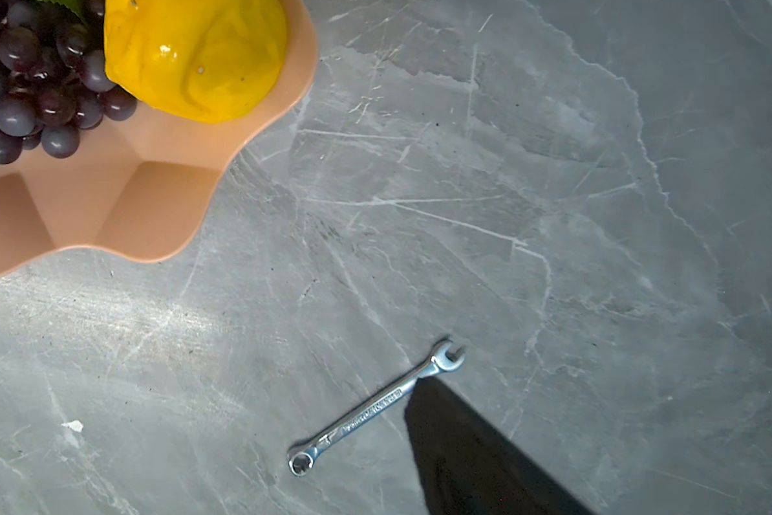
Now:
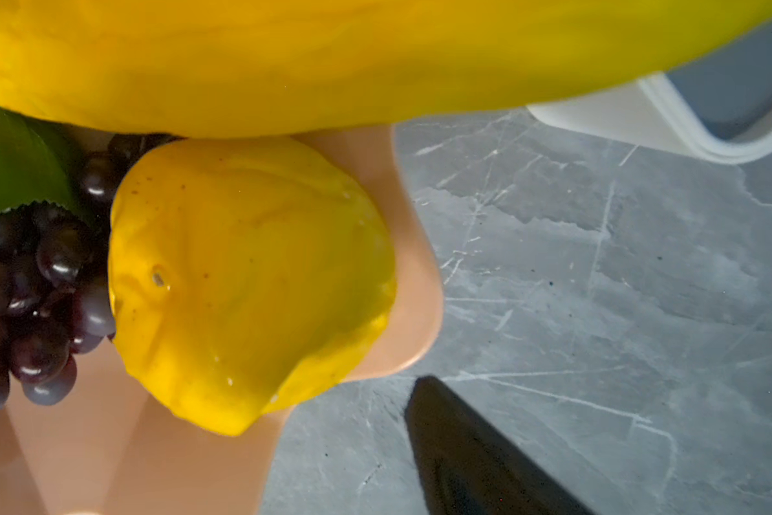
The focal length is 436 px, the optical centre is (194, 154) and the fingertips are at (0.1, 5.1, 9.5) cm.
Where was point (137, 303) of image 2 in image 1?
[120, 22]
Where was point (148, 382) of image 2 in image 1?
[123, 65]
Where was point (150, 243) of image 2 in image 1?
out of view
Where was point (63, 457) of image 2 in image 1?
[65, 206]
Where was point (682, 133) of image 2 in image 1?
out of view
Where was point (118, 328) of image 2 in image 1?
[109, 41]
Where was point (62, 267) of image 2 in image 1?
[74, 49]
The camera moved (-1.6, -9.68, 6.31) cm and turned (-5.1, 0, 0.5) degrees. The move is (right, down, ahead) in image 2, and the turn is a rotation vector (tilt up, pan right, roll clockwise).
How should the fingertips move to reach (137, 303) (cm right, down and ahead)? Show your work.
In image 1: (120, 22)
Lens distortion: small, but non-square pixels can throw off triangulation
Depth by eye ≈ 10.4 cm
Right of the camera ≈ -1.4 cm
Down from the camera ≈ 3.3 cm
Offset = (right, down, depth) - fingertips = (-1.4, 3.3, 10.4) - (0.1, 5.1, 9.5) = (-1.5, -1.8, 0.9) cm
Would closing now pinch that exact spot? no
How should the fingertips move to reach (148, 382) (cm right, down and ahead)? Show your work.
In image 1: (123, 65)
Lens distortion: small
Without the rotation = (123, 65) rotated by (5.1, 0, -0.5) degrees = (120, 24)
Disparity in y = 24 - 382 = -358 px
Pixels from centre = 24 - 154 = -130 px
Depth = (focal length × move down - pixels from centre × move ahead) / disparity = (436 × (-9.68) - (-130) × 6.31) / (-358) = (-4220.48 - (-820.3)) / (-358) = -3400.18 / (-358) = 9.5 cm
Right of the camera ≈ -1.0 cm
Down from the camera ≈ 4.6 cm
Offset = (right, down, depth) - fingertips = (-1.0, 4.6, 9.5) - (0.1, 5.1, 9.5) = (-1.1, -0.5, 0.0) cm
Would closing now pinch that exact spot? yes
